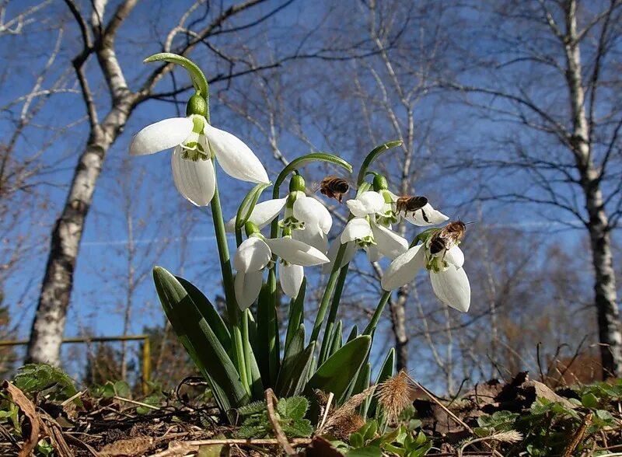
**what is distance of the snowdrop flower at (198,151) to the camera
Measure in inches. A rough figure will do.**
11 in

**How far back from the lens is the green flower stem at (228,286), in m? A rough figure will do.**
0.28 m

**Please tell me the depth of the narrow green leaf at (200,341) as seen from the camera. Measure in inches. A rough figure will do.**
11 in

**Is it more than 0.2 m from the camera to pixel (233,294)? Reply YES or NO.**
YES

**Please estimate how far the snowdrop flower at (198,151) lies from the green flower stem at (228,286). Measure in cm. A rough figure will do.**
5 cm

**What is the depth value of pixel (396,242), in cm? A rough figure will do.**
29 cm

